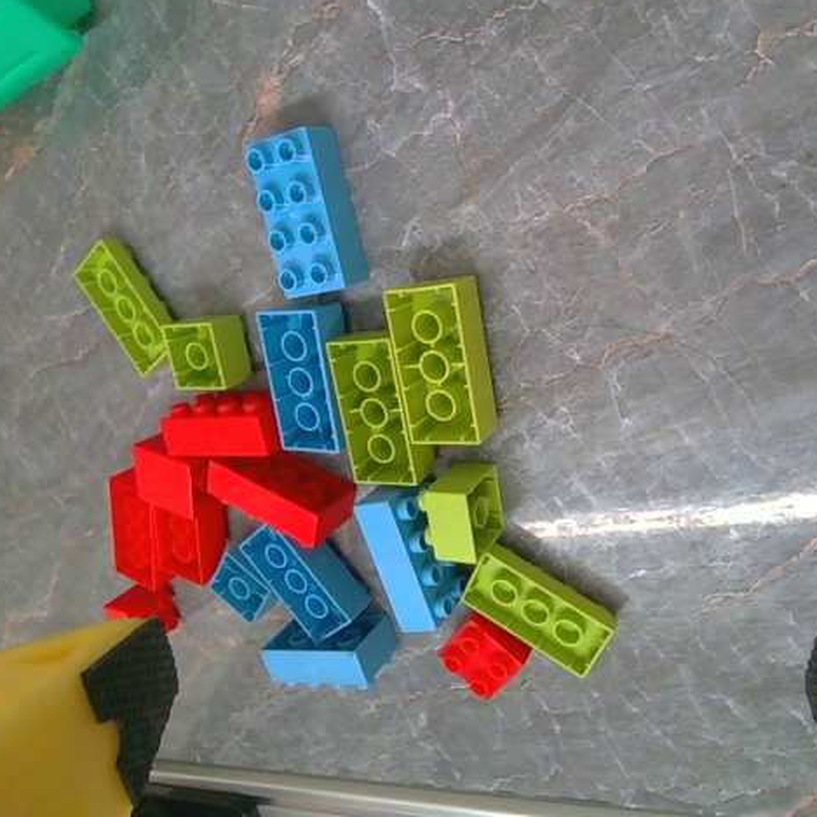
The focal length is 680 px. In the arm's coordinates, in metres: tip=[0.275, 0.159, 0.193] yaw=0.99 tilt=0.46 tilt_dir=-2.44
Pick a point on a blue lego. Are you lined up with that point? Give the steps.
Blue lego: pixel (302, 197)
Where the gripper would land: (700, 347)
Gap right in the picture ≈ -0.160 m
Gap up in the picture ≈ 0.051 m
Picture right, in the arm's axes = (cos(yaw), sin(yaw)) = (cos(0.99), sin(0.99)) = (0.549, 0.836)
Picture up, in the arm's axes = (-sin(yaw), cos(yaw)) = (-0.836, 0.549)
Move = gap right × picture right + gap up × picture up = -0.160 × (0.549, 0.836) + 0.051 × (-0.836, 0.549) = (-0.130, -0.106) m
Goal = tip + move = (0.275, 0.159) + (-0.130, -0.106) = (0.145, 0.053) m
Distance to move = √((-0.130)² + (-0.106)²) = 0.168 m
Lined up (within 0.02 m)? 0.168 ≥ 0.02, so no
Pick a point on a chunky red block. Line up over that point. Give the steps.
Chunky red block: pixel (481, 652)
Where the gripper would land: (700, 347)
Gap right in the picture ≈ -0.079 m
Gap up in the picture ≈ -0.145 m
Picture right, in the arm's axes = (cos(yaw), sin(yaw)) = (cos(0.99), sin(0.99)) = (0.549, 0.836)
Picture up, in the arm's axes = (-sin(yaw), cos(yaw)) = (-0.836, 0.549)
Move = gap right × picture right + gap up × picture up = -0.079 × (0.549, 0.836) + (-0.145) × (-0.836, 0.549) = (0.078, -0.146) m
Goal = tip + move = (0.275, 0.159) + (0.078, -0.146) = (0.353, 0.013) m
Distance to move = √(0.078² + (-0.146)²) = 0.166 m
Lined up already (within 0.02 m)? 0.166 ≥ 0.02, so no
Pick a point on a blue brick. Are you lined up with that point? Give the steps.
Blue brick: pixel (314, 582)
Where the gripper would land: (700, 347)
Gap right in the picture ≈ -0.170 m
Gap up in the picture ≈ -0.133 m
Picture right, in the arm's axes = (cos(yaw), sin(yaw)) = (cos(0.99), sin(0.99)) = (0.549, 0.836)
Picture up, in the arm's axes = (-sin(yaw), cos(yaw)) = (-0.836, 0.549)
Move = gap right × picture right + gap up × picture up = -0.170 × (0.549, 0.836) + (-0.133) × (-0.836, 0.549) = (0.018, -0.215) m
Goal = tip + move = (0.275, 0.159) + (0.018, -0.215) = (0.293, -0.056) m
Distance to move = √(0.018² + (-0.215)²) = 0.216 m
Lined up (within 0.02 m)? 0.216 ≥ 0.02, so no
